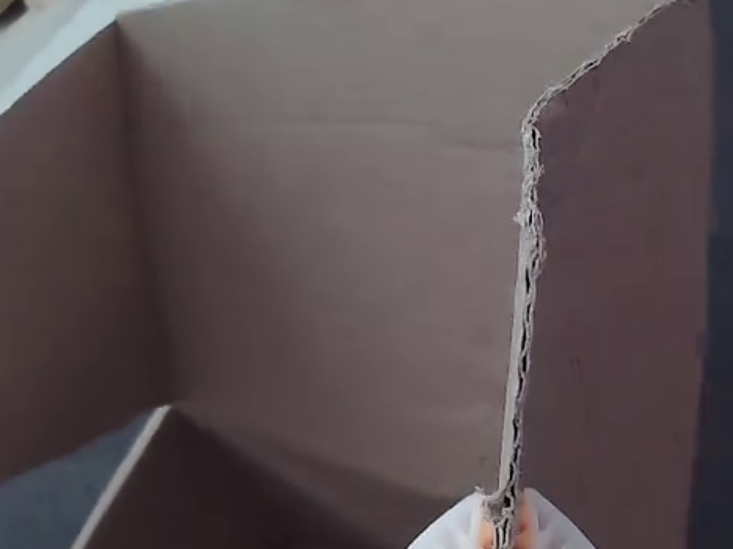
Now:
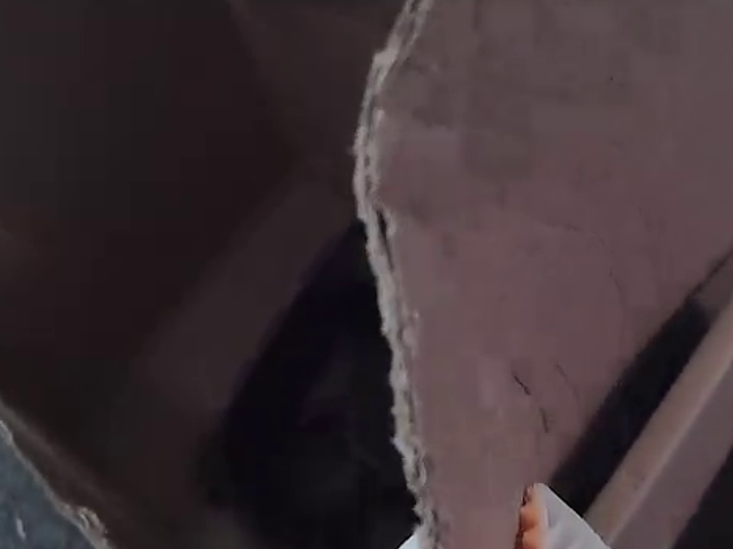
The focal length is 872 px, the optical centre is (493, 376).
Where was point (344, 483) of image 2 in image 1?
out of view
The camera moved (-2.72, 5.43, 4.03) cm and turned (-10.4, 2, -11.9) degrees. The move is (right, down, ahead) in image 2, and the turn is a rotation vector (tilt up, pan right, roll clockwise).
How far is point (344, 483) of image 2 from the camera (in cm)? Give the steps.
Match in image 1: out of view, so can't triangulate
Depth ≈ 22.3 cm
